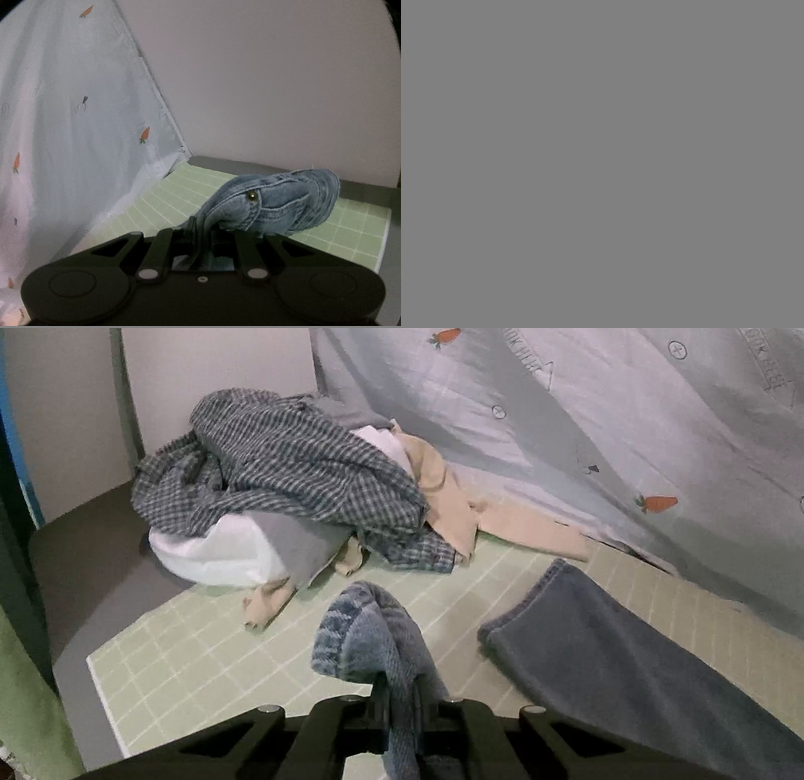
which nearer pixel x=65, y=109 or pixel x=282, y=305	pixel x=282, y=305
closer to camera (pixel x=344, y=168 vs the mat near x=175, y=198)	pixel x=344, y=168
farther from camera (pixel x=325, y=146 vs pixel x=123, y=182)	pixel x=123, y=182
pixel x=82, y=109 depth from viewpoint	47.2 cm
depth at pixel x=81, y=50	41.1 cm
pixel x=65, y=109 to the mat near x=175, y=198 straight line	45.3 cm
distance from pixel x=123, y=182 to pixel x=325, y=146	62.0 cm
